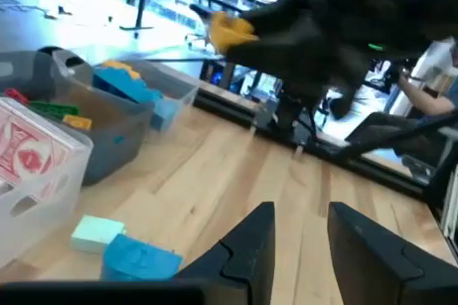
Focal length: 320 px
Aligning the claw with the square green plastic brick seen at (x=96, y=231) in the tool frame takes 7.2 inches to the left and 4.5 inches down.
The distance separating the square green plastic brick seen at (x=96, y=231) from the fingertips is 10.8 inches.
